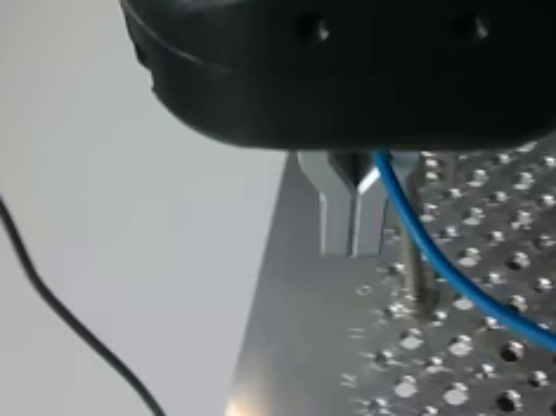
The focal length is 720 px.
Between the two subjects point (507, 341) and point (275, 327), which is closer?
point (507, 341)

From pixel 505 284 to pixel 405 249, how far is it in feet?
0.209

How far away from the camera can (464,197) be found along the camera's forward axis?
1.067 ft

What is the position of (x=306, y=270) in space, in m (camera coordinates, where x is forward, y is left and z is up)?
(0.325, -0.013, -0.028)

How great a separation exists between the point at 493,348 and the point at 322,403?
0.239 ft

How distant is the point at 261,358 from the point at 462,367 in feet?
0.277

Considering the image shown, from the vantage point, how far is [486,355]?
0.290m

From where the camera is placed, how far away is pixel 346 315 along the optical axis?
0.311 meters

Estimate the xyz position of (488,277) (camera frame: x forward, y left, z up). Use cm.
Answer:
(30.7, -9.0, -3.0)

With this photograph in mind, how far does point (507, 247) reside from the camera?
0.310m

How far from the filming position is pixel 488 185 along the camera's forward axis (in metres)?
0.326

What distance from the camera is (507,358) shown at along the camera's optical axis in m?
0.293

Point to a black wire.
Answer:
(3, 218)

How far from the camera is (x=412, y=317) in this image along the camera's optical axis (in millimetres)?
304

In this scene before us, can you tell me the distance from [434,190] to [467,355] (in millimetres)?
79

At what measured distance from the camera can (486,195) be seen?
32.4 cm
